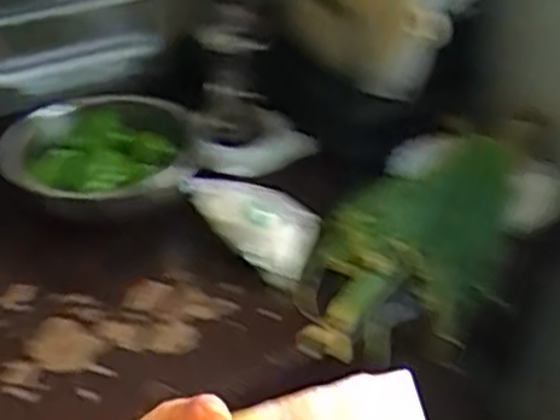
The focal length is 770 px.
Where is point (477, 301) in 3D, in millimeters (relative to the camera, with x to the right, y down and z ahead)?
(196, 90, 765)

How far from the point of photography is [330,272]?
2.574ft

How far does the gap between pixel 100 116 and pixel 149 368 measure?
331mm

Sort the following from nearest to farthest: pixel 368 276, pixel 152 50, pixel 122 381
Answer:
1. pixel 122 381
2. pixel 368 276
3. pixel 152 50

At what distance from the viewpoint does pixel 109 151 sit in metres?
0.882

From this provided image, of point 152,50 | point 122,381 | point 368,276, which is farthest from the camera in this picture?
point 152,50

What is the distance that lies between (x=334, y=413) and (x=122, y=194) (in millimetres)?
619

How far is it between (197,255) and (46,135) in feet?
0.743

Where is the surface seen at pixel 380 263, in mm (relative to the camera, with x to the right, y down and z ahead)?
(101, 54, 775)

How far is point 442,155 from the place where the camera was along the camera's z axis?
0.935 meters

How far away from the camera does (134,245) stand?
0.794 m

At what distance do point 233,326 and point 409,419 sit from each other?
49.8 cm

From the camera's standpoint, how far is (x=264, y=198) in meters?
0.818

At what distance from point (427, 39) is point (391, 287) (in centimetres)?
26.5

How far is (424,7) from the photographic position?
799 millimetres

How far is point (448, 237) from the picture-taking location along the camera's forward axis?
78.2 cm

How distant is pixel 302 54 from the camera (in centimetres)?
95.9

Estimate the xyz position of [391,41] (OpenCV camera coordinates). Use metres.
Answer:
(0.123, -0.186, 0.850)

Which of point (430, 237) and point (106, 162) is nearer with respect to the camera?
point (430, 237)

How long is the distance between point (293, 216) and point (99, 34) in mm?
378

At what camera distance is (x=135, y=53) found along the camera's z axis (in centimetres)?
96.8

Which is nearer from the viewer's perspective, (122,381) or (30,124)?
(122,381)

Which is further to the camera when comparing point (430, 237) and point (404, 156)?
point (404, 156)
